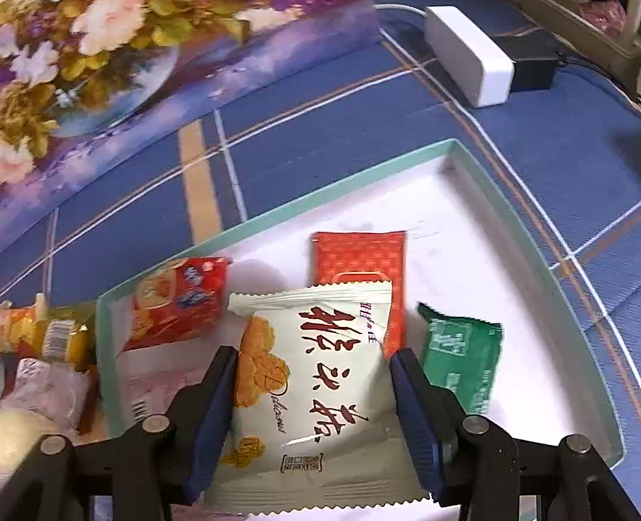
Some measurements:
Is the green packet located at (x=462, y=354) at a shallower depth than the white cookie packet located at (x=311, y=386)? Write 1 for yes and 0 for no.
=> 0
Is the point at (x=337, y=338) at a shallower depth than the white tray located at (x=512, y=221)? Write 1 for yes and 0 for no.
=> 1
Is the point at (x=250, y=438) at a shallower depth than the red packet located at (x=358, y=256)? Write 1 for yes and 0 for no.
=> 1
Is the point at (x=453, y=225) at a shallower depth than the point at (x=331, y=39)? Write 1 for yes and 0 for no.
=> 1
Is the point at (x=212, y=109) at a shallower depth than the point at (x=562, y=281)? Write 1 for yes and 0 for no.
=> 0
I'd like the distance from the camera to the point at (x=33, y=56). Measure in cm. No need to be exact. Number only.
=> 23
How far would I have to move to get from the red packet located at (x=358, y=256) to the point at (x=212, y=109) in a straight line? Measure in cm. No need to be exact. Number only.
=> 24
